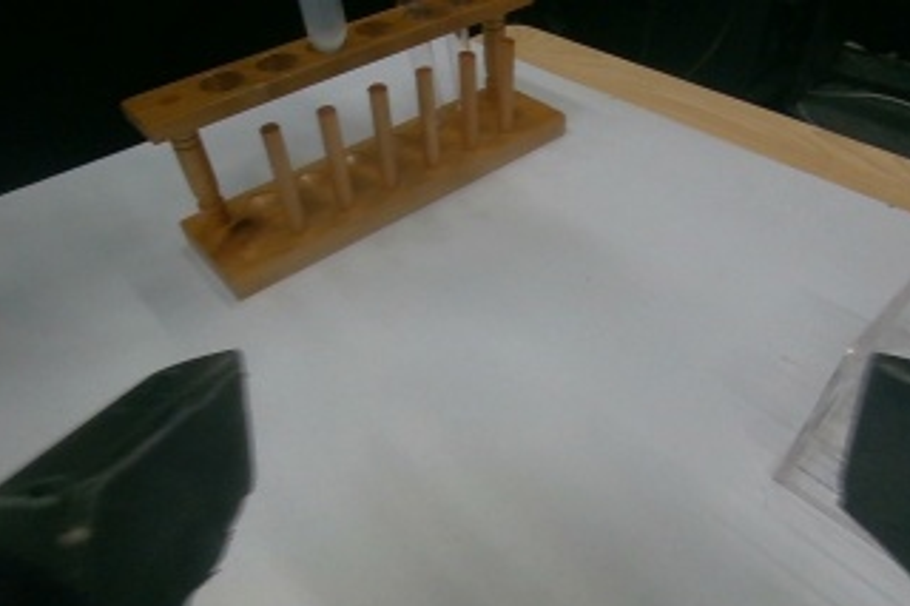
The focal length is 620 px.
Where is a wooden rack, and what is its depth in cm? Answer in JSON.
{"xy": [263, 234], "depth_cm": 32.9}
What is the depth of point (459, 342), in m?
0.29
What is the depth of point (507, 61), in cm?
38.2
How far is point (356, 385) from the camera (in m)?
0.28
